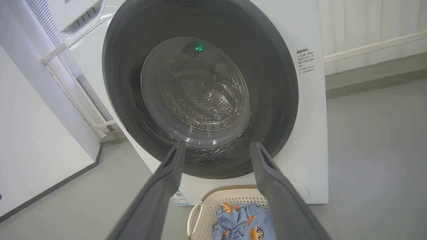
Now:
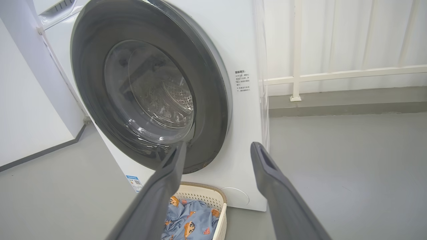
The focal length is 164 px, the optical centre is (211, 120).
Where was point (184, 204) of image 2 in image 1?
[238, 209]
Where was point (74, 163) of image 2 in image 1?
[101, 187]
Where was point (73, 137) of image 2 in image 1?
[93, 160]
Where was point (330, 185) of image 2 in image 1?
[385, 163]
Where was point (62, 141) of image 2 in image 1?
[83, 165]
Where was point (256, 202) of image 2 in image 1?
[316, 194]
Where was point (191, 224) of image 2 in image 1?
[258, 230]
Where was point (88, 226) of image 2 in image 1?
out of view
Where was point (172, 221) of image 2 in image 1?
[230, 230]
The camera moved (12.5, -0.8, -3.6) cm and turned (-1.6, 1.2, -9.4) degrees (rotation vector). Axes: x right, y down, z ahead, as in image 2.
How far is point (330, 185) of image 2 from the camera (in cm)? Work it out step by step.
Match in image 1: (385, 163)
Lens distortion: too large to triangulate
Depth ≈ 59.8 cm
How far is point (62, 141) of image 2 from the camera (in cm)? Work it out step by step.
Match in image 1: (83, 165)
Lens distortion: too large to triangulate
Depth ≈ 131.9 cm
